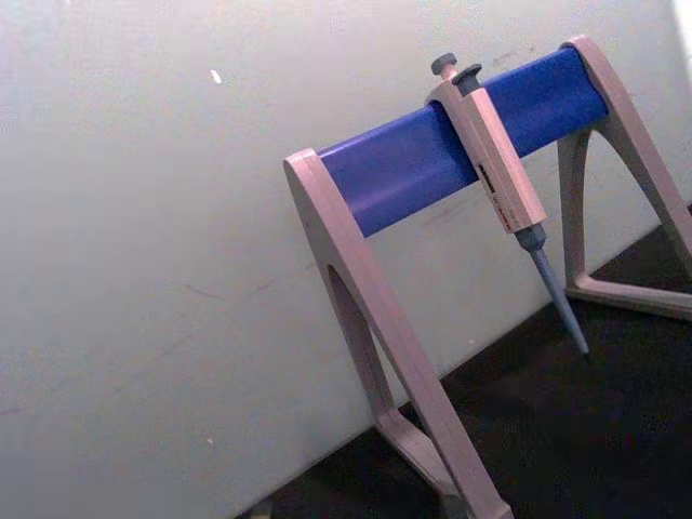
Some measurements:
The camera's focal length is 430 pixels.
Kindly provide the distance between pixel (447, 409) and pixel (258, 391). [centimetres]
23.0
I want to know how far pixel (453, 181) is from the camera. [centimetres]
30.2
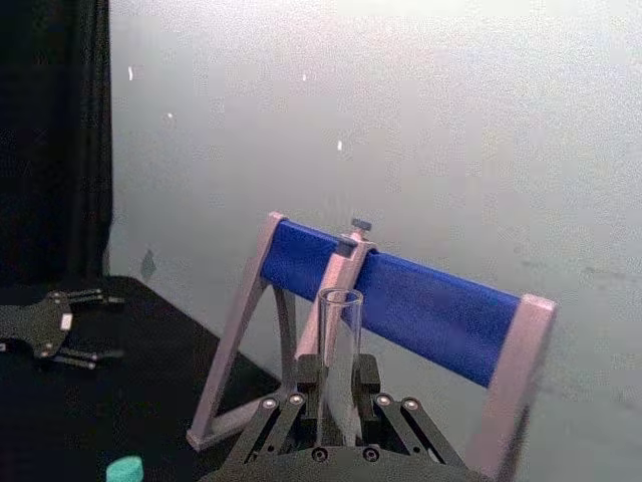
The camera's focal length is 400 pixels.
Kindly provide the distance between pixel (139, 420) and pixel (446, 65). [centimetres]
53.8
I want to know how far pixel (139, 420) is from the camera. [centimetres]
47.7
